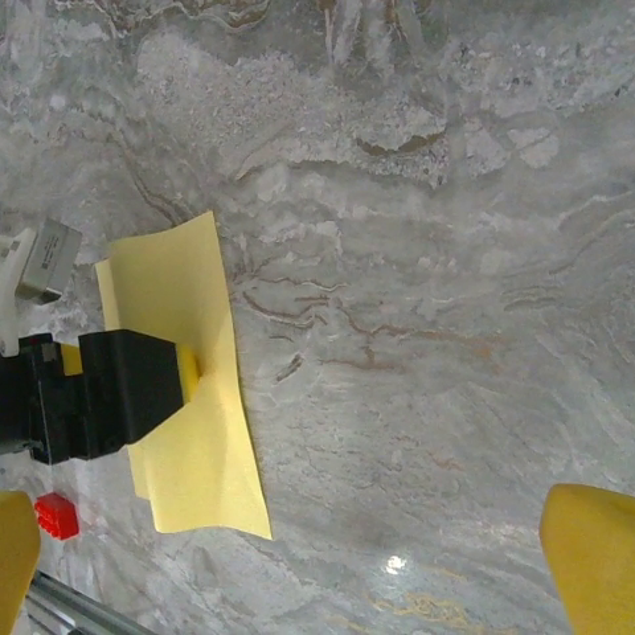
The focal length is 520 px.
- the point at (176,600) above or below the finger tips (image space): below
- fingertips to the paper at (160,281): 268 mm
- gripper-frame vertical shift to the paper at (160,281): down 52 mm
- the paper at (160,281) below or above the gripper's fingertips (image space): above
